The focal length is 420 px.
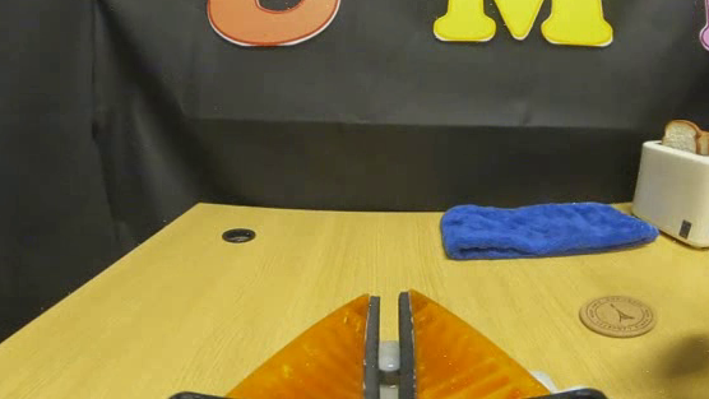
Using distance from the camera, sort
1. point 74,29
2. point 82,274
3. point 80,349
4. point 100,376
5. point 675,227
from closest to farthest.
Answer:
1. point 100,376
2. point 80,349
3. point 675,227
4. point 74,29
5. point 82,274

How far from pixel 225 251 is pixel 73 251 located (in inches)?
15.96

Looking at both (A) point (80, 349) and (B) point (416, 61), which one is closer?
(A) point (80, 349)

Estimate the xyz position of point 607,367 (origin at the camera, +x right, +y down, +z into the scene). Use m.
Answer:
(0.218, 0.186, 0.289)

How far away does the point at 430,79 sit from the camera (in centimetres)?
64.7

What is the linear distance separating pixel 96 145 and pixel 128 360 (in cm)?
58.9

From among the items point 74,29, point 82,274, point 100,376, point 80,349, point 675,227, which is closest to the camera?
point 100,376

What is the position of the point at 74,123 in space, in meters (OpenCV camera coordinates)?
(-0.557, -0.140, 0.657)

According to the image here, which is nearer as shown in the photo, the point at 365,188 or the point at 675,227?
the point at 675,227

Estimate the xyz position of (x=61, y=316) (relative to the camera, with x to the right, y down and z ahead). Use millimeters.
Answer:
(-312, 160, 340)

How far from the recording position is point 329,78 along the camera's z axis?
0.667m

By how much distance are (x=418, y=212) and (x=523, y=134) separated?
9.44 inches

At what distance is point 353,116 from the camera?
2.209 ft

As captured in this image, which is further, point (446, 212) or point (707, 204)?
point (446, 212)

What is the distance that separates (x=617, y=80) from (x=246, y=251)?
69.8 centimetres

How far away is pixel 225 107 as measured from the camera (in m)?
0.698

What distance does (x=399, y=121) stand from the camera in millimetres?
665

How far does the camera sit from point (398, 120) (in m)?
0.665

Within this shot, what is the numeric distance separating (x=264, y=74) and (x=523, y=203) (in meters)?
0.532

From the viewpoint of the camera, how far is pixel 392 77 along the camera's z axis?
0.654 meters

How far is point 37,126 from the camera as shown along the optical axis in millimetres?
583

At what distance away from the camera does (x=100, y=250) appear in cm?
73.8

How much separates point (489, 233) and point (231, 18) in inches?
24.22
